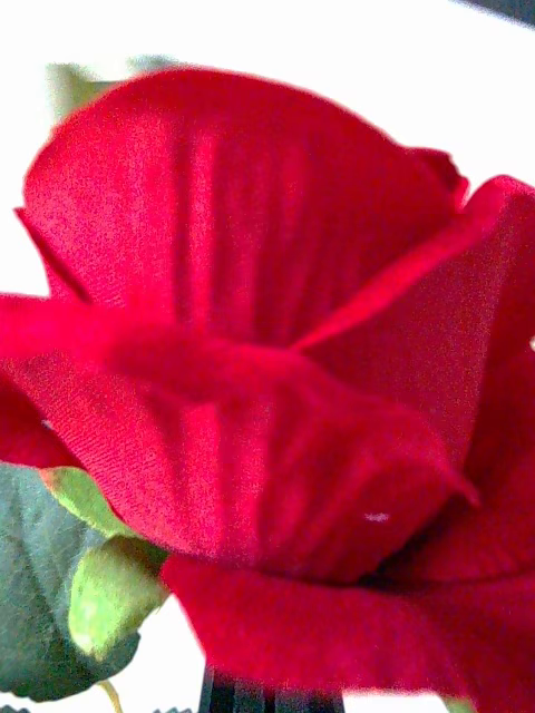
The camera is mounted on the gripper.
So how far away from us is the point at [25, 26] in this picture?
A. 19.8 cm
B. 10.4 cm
A
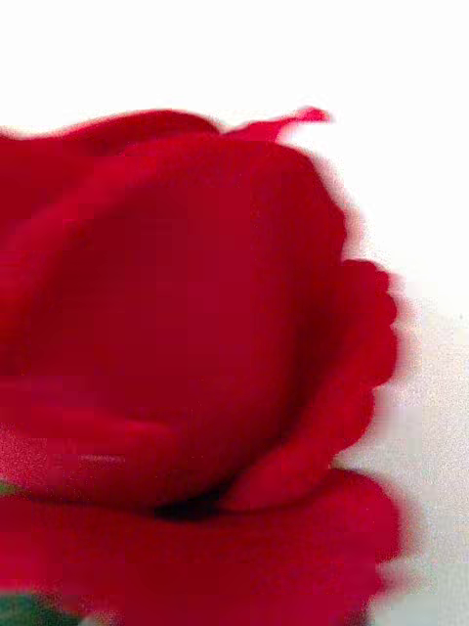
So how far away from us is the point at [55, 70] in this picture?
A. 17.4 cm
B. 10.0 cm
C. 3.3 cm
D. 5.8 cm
B
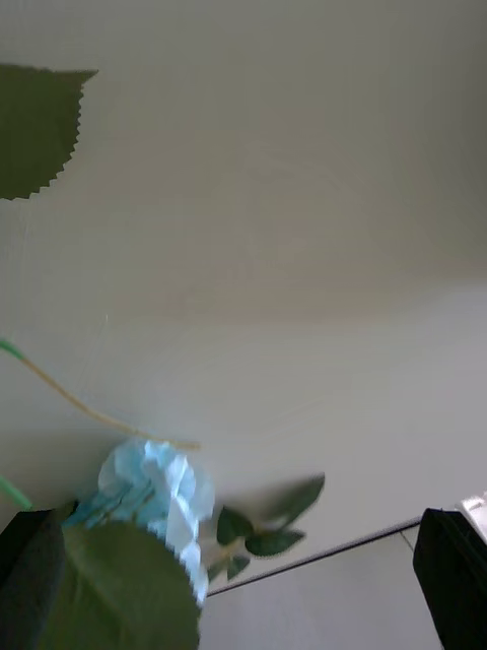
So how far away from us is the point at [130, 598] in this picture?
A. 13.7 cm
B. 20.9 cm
B
